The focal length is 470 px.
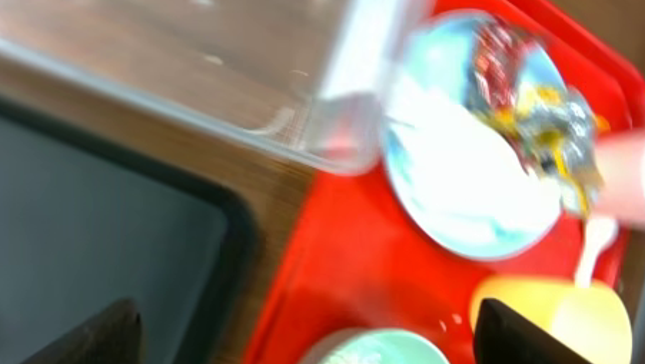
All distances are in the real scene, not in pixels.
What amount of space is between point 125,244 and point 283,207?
0.329ft

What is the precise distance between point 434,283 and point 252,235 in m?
0.145

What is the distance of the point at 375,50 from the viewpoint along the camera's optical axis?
0.245 metres

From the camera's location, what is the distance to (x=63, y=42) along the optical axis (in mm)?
260

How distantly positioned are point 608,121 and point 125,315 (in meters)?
0.472

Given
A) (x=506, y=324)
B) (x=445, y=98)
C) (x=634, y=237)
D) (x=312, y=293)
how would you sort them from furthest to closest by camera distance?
(x=634, y=237)
(x=445, y=98)
(x=312, y=293)
(x=506, y=324)

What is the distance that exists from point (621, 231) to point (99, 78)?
444mm

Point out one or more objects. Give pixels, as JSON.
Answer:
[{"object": "clear bin", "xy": [140, 13]}]

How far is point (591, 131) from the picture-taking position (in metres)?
0.327

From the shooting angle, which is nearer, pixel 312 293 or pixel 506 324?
pixel 506 324

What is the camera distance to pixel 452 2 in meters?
0.366

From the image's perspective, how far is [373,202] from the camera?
335 mm

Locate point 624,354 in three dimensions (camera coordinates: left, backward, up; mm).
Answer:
(-200, -315, -114)

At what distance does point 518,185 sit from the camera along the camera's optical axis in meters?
0.336

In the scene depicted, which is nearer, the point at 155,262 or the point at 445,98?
the point at 155,262

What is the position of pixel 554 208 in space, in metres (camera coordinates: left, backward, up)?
(-0.184, -0.373, -0.021)

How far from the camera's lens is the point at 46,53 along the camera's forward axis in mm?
257

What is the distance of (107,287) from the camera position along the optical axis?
267 mm
